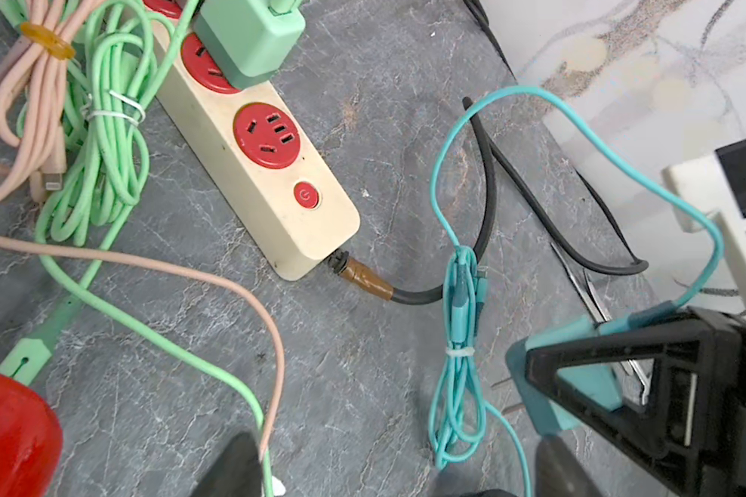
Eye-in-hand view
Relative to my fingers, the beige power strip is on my left.
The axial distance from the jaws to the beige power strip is one hundred sixty-one millimetres.
